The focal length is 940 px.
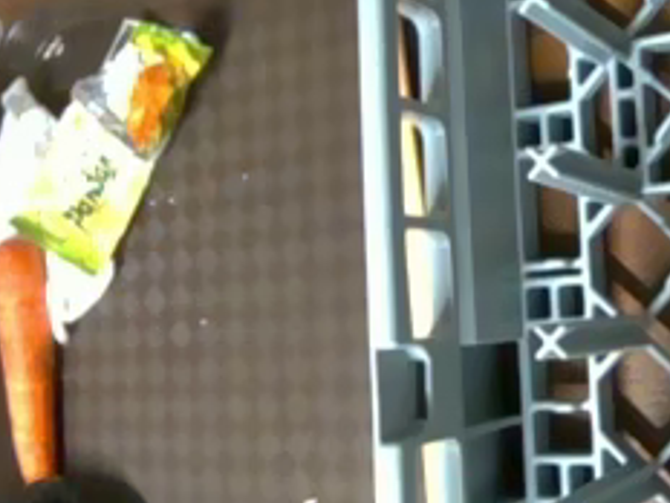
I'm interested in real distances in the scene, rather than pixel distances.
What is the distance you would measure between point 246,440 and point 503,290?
0.165 meters

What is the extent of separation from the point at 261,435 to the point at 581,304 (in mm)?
173

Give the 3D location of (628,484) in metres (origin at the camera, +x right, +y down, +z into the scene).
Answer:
(0.096, 0.076, 0.297)

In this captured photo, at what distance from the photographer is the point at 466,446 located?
12.75 inches

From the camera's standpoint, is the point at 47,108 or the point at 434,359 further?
the point at 47,108

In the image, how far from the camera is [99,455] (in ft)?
1.678

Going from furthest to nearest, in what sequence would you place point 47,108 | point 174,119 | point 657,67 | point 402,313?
point 47,108, point 174,119, point 657,67, point 402,313

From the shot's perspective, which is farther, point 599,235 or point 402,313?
point 599,235

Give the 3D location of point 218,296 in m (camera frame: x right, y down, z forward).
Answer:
(-0.054, 0.021, 0.467)

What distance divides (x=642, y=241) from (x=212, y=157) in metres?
0.224

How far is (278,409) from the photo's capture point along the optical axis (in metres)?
0.443

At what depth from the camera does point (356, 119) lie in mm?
422

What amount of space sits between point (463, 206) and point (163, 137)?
0.203 m

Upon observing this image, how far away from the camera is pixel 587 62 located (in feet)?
1.140

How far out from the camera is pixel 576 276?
0.343 m

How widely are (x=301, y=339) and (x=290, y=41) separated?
139 millimetres

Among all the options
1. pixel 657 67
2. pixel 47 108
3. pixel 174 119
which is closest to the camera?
pixel 657 67

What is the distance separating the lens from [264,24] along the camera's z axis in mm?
457

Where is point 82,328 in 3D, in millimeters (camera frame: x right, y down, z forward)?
(-130, 40, 523)

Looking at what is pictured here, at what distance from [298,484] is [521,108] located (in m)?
0.197

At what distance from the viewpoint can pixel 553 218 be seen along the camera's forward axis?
36.1 cm

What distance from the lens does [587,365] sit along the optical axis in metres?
0.349

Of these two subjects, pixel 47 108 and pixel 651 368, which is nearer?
pixel 651 368
